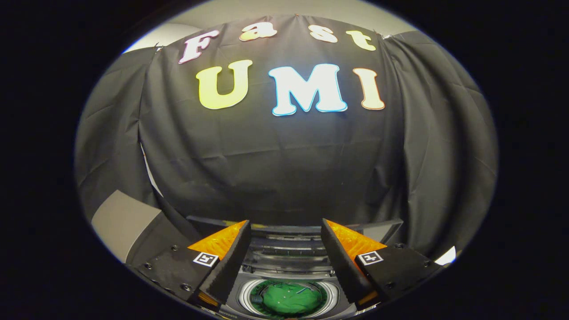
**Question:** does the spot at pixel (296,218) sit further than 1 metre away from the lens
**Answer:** nope

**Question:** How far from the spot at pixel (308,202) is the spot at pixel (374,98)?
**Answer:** Just about 0.766 metres.

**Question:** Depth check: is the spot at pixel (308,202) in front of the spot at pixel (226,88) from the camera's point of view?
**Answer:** nope

